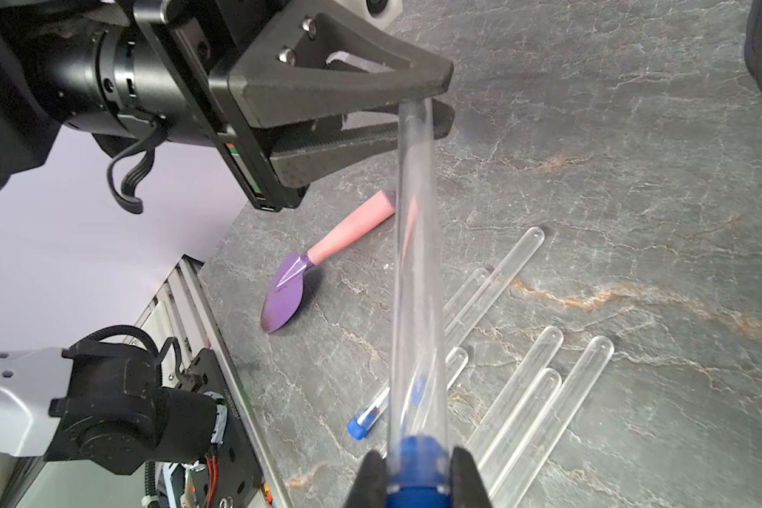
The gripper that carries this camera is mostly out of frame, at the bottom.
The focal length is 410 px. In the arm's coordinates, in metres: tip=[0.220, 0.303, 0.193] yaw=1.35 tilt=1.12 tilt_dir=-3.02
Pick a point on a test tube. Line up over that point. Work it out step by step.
Test tube: pixel (418, 397)
Where the gripper would land: (598, 502)
Gap right in the image ≈ 0.008 m (measured parallel to the ground, though from here the point appears left of the landing spot)
Gap up in the image ≈ 0.015 m
Image right, in the arm's axes = (cos(yaw), sin(yaw)) = (cos(1.35), sin(1.35)) = (0.219, 0.976)
Image up, in the arm's axes = (-sin(yaw), cos(yaw)) = (-0.976, 0.219)
Move = gap right × image right + gap up × image up = 0.008 × (0.219, 0.976) + 0.015 × (-0.976, 0.219) = (-0.013, 0.011) m
Goal = tip + move = (0.220, 0.303) + (-0.013, 0.011) = (0.207, 0.314) m
Distance to move = √((-0.013)² + 0.011²) = 0.017 m
Lined up before moving (within 0.02 m)? 0.017 < 0.02, so yes
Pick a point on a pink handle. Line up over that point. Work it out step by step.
Pink handle: pixel (378, 207)
Where the gripper would land: (598, 502)
Gap right in the image ≈ -0.150 m
Gap up in the image ≈ 0.233 m
Image right, in the arm's axes = (cos(yaw), sin(yaw)) = (cos(1.35), sin(1.35)) = (0.219, 0.976)
Image up, in the arm's axes = (-sin(yaw), cos(yaw)) = (-0.976, 0.219)
Move = gap right × image right + gap up × image up = -0.150 × (0.219, 0.976) + 0.233 × (-0.976, 0.219) = (-0.260, -0.095) m
Goal = tip + move = (0.220, 0.303) + (-0.260, -0.095) = (-0.040, 0.208) m
Distance to move = √((-0.260)² + (-0.095)²) = 0.277 m
Lined up before moving (within 0.02 m)? 0.277 ≥ 0.02, so no
